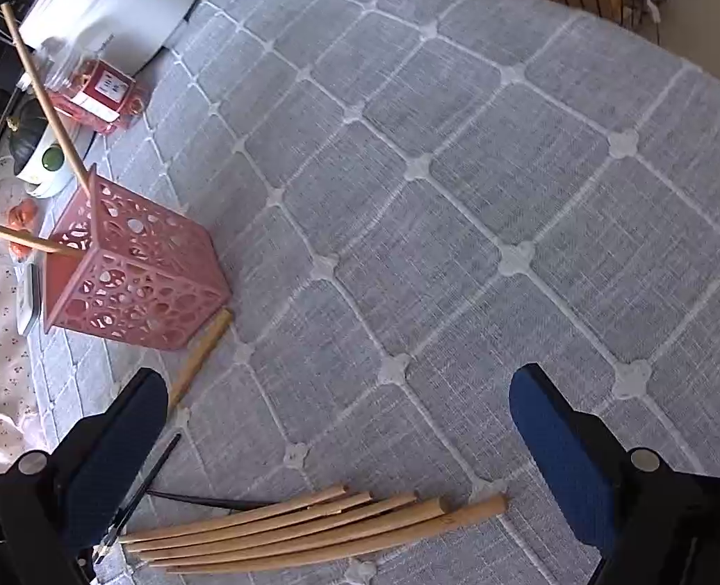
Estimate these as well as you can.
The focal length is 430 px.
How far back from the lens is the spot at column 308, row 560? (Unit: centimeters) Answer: 18cm
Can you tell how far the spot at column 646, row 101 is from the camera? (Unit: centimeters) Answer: 15cm
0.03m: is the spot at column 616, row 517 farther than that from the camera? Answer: Yes
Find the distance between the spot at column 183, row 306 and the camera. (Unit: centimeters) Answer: 25cm
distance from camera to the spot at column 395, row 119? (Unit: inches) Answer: 9in
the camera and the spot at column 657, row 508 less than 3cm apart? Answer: No
